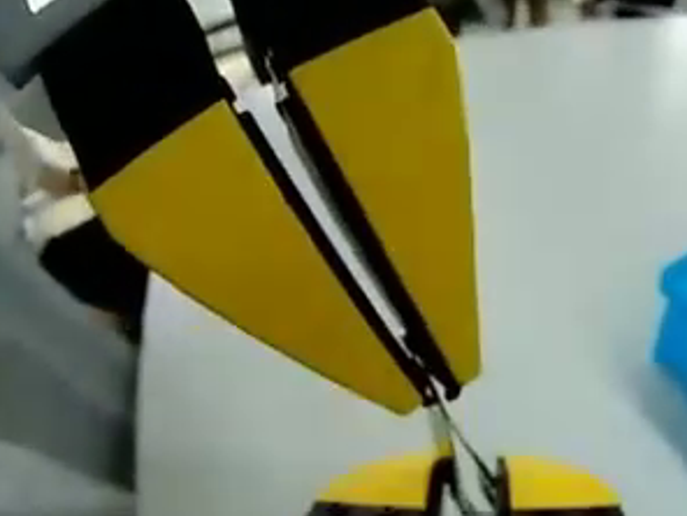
Input: What's the distance from my viewpoint to the white table at [646, 154]? In meters, please.
Output: 0.360 m.
Input: Let me know the depth of the spot at [657, 212]. In meters, please.
Output: 0.300 m.
Input: Between the spot at [407, 105] and the spot at [507, 291], which is further from where the shot was taken?
Output: The spot at [507, 291].
